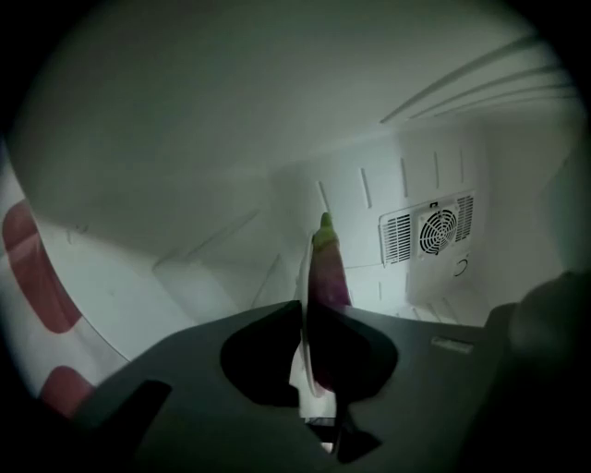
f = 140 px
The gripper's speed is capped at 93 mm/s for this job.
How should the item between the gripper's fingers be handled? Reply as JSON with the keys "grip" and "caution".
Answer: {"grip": "gentle but steady", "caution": "avoid squeezing hard or knocking it against the walls"}
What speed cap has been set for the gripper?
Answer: The gripper's speed is capped at 93 mm/s.
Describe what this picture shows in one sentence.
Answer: A dark gripper holds a purple, eggplant-like item with a green top inside a white, fridge-like compartment that has a fan vent on its wall.
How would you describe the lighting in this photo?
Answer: Dim, with dark corners
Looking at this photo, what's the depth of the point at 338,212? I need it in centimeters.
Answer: approximately 20.5 centimetres
